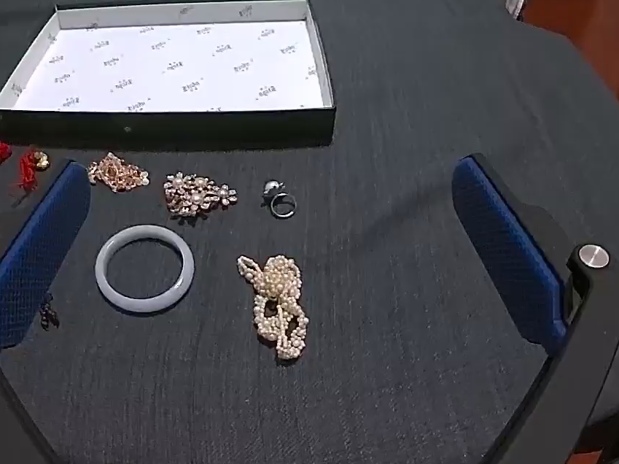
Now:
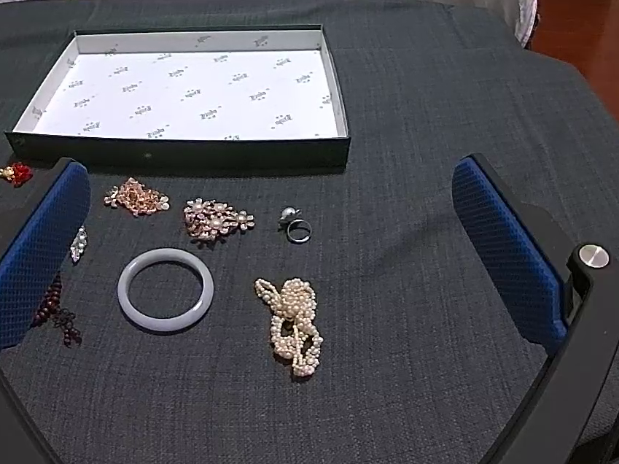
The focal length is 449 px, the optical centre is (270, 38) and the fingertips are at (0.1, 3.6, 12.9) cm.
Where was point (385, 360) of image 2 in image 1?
[375, 340]
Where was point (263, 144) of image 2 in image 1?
[246, 116]
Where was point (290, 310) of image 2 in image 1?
[274, 289]
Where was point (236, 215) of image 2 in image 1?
[218, 189]
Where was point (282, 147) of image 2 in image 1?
[266, 118]
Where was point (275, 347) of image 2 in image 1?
[259, 328]
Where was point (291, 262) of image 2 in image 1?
[275, 238]
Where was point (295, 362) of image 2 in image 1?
[280, 344]
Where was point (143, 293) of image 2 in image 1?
[121, 272]
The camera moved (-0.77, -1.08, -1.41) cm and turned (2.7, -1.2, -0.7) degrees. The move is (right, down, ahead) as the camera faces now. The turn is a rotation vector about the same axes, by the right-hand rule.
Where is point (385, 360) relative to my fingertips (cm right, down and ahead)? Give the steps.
Match in image 1: (375, 340)
Lens distortion: too large to triangulate
Depth by eye ≈ 22.8 cm
Right of the camera ≈ 7.4 cm
Down from the camera ≈ 20.8 cm
Offset = (right, down, depth) - fingertips = (7.4, 20.8, 22.8) - (0.1, 3.6, 12.9) = (7.3, 17.2, 9.9) cm
Would closing now pinch that exact spot? no
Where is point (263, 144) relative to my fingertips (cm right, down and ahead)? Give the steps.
Match in image 1: (246, 116)
Lens distortion: small
Corrected for the turn = (246, 116) rotated by (-2.7, 1.2, 0.7) degrees = (254, 138)
Disparity in x = 254 - 263 = -9 px, too small to triangulate
Depth by eye ≈ 37.6 cm
Right of the camera ≈ -0.6 cm
Down from the camera ≈ 9.1 cm
Offset = (right, down, depth) - fingertips = (-0.6, 9.1, 37.6) - (0.1, 3.6, 12.9) = (-0.7, 5.5, 24.7) cm
Would closing now pinch that exact spot? no
